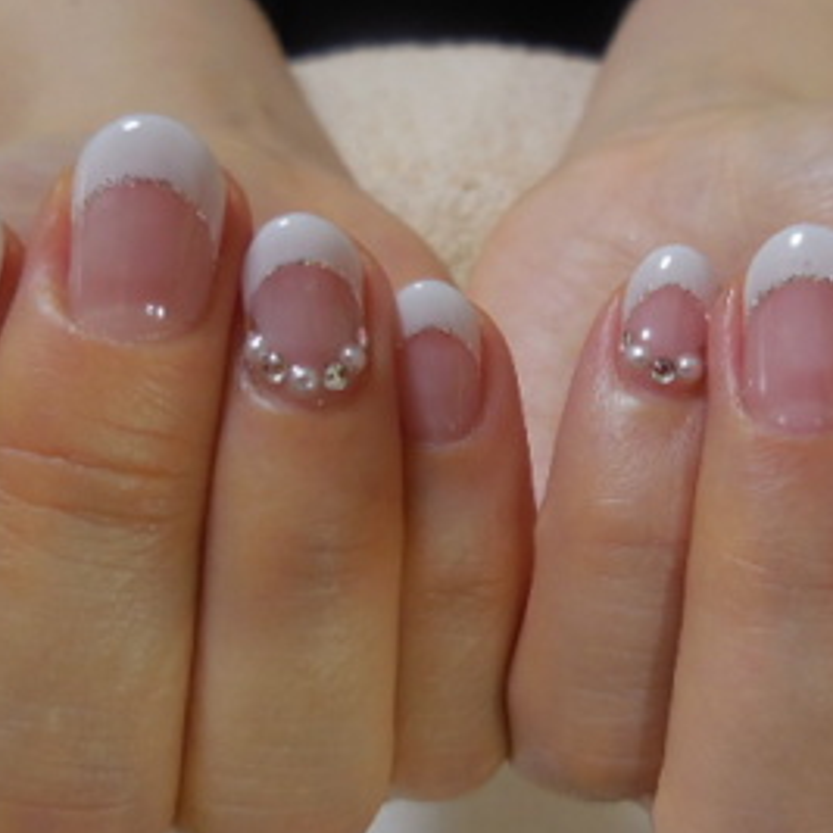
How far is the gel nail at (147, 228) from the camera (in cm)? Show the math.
Opposite edges: (147, 114), (147, 340)
Physical size ≈ 1.8 cm
Size in the image = 340 − 114 = 226 px
Focal length ≈ 1130 px
Depth = focal length × physical size / size in the image = 1130 × 1.8 / 226 = 9.0 cm
